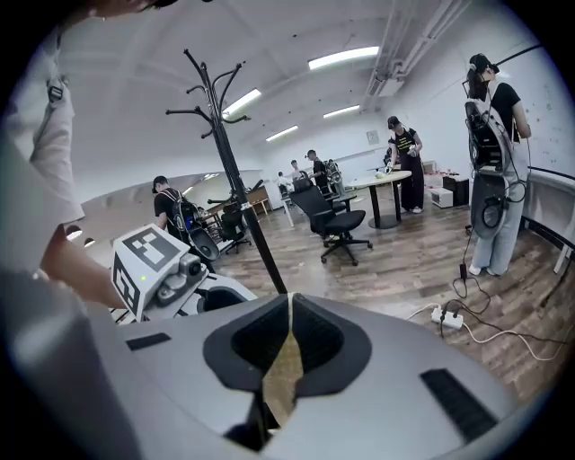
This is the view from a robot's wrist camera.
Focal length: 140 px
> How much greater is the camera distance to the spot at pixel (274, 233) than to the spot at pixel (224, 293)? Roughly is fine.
10ft
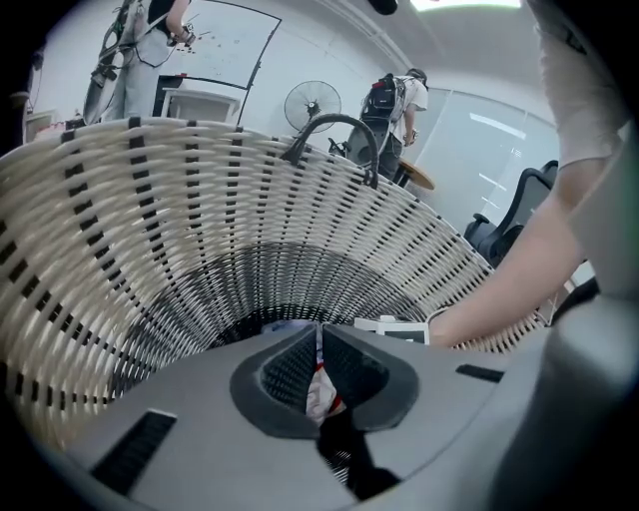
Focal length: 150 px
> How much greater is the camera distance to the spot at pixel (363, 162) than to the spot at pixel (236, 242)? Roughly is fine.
3ft
